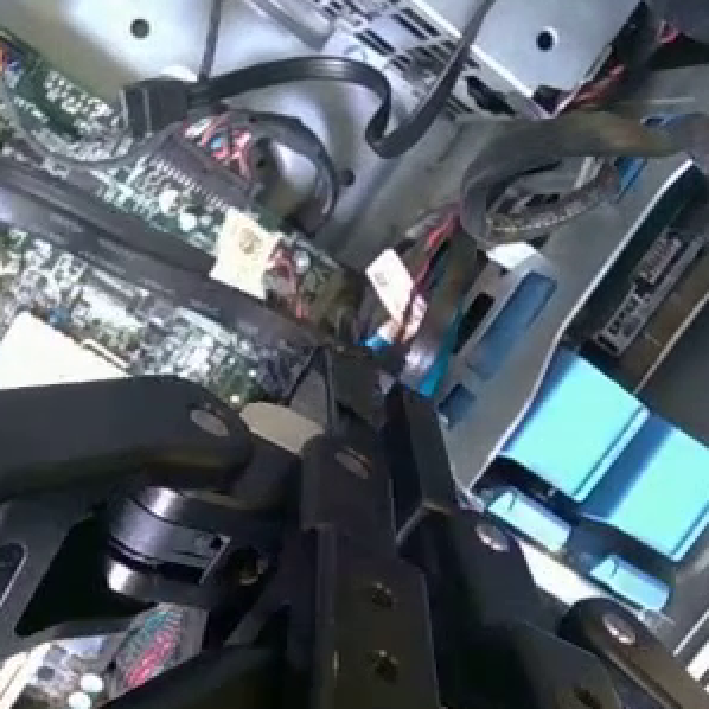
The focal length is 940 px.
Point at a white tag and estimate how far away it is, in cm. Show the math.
Pixel: (247, 247)
Edge pixels: (216, 247), (271, 261)
Apparent size = sqrt((271 - 216)^2 + (261 - 247)^2) = 57 px
Real size ≈ 1.9 cm
Distance = focal length * real size / apparent size = 940 * 1.9 / 57 = 31.3 cm
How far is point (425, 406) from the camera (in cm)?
15.2
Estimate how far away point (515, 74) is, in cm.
23.4
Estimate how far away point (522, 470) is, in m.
0.212
